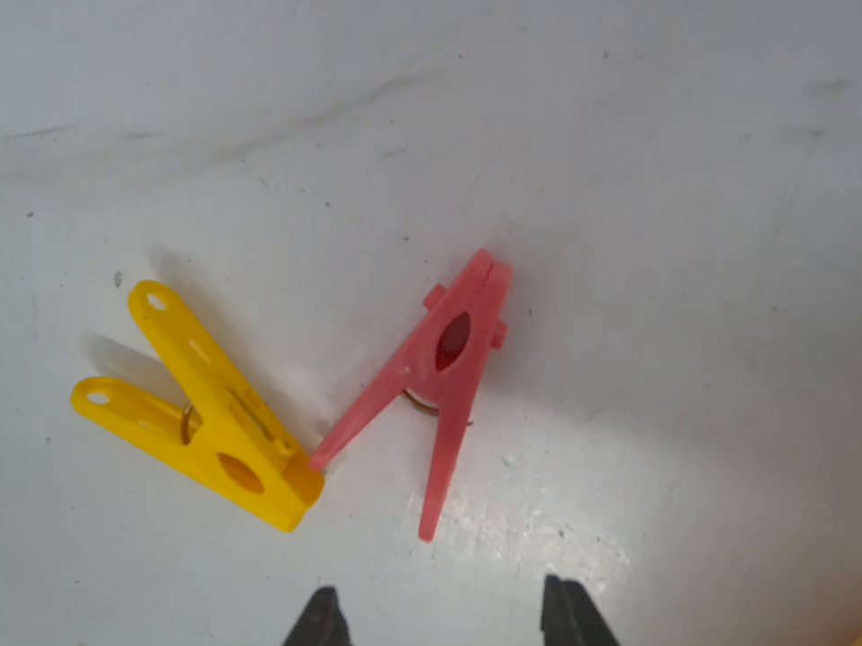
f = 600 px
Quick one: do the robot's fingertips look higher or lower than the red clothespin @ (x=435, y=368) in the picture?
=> Lower.
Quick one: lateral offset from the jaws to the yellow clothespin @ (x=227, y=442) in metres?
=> Left by 0.041 m.
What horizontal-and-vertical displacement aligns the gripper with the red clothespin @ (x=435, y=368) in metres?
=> Right by 0.002 m, up by 0.021 m.
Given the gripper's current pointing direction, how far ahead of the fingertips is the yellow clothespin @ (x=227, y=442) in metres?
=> 0.033 m.
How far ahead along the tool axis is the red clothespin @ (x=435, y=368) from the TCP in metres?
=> 0.031 m.
